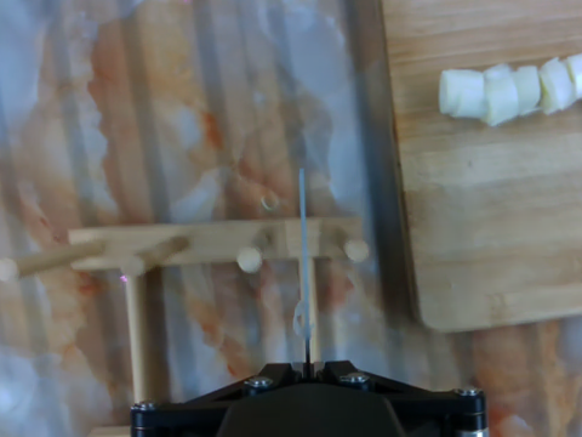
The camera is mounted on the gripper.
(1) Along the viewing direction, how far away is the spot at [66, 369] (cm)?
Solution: 32.1
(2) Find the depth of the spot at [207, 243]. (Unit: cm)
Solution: 30.1
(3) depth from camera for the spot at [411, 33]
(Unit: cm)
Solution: 29.0
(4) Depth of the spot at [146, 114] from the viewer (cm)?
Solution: 31.1
